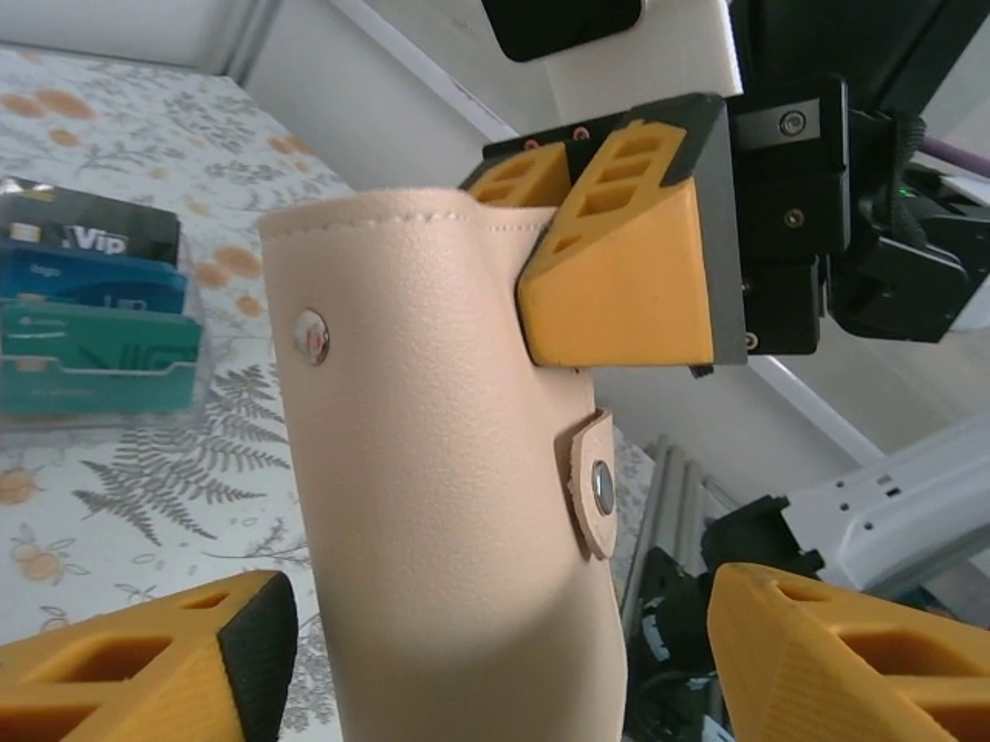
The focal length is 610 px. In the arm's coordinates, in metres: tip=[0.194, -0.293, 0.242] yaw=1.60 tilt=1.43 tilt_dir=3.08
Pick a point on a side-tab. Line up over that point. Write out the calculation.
Side-tab: at (594, 492)
Where the gripper would land: (500, 597)
Error right in the image ≈ 0.011 m
Error up in the image ≈ 0.018 m
Image right, in the arm's axes = (cos(yaw), sin(yaw)) = (cos(1.60), sin(1.60)) = (-0.029, 1.000)
Image up, in the arm's axes = (-sin(yaw), cos(yaw)) = (-1.000, -0.029)
Move = error right × image right + error up × image up = 0.011 × (-0.029, 1.000) + 0.018 × (-1.000, -0.029) = (-0.018, 0.010) m
New position = tip + move = (0.194, -0.293) + (-0.018, 0.010) = (0.176, -0.283) m
Length of the move = √((-0.018)² + 0.010²) = 0.021 m
Lined up before the move (within 0.02 m)? 0.021 ≥ 0.02, so no
